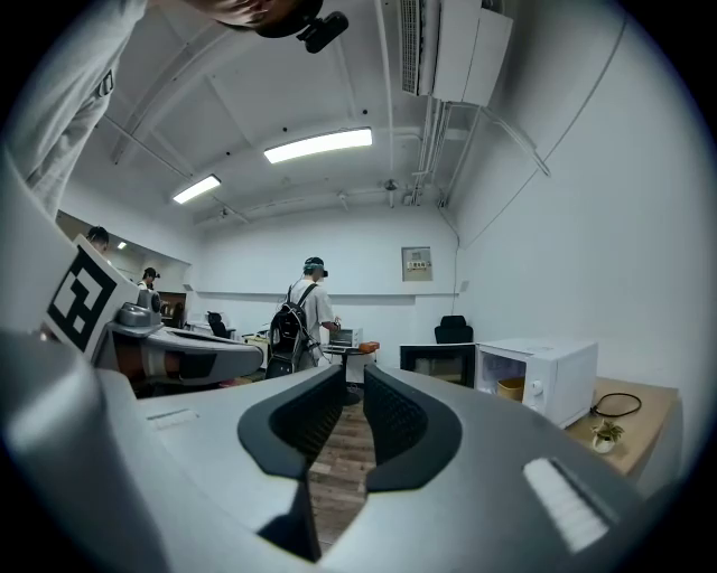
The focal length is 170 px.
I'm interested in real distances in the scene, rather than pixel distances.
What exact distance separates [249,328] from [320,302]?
7.998 ft

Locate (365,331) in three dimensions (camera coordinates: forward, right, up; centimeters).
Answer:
(252.8, 15.0, -77.7)

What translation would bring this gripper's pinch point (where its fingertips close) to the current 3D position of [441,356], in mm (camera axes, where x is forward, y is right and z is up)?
(577, 400, -290)

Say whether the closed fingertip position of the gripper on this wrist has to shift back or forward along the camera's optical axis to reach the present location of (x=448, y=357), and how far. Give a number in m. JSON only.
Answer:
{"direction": "forward", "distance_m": 0.571}

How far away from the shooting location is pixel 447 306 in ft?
7.69

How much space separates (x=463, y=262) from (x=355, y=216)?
6.274 feet

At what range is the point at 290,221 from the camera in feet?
10.02

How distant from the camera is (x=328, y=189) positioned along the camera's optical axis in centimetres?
258.1

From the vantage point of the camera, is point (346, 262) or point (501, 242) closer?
point (501, 242)

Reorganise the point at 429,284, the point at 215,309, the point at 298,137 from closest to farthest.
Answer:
the point at 298,137, the point at 429,284, the point at 215,309

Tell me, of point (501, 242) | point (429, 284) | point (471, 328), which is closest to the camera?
point (501, 242)

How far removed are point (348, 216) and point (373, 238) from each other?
62.6cm

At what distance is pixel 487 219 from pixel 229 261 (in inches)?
181.39

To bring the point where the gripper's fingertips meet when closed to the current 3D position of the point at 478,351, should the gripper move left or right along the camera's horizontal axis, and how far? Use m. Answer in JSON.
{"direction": "right", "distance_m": 0.560}

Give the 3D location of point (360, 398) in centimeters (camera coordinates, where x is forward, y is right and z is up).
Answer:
(202.9, 5.7, -161.0)

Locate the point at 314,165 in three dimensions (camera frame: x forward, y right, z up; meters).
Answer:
(2.172, -0.619, 1.733)

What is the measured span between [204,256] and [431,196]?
17.295ft

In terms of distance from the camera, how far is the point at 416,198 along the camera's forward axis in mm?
2537

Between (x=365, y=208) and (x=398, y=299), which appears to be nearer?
(x=398, y=299)

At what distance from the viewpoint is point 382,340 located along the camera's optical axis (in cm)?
245.8

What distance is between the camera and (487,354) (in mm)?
627

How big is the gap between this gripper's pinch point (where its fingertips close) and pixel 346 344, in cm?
207.4

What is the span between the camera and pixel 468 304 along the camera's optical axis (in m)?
2.16

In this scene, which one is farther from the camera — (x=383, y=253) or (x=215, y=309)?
(x=215, y=309)

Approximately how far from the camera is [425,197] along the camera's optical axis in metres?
2.56

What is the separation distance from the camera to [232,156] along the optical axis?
1.82 metres

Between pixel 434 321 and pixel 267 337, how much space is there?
251.3cm
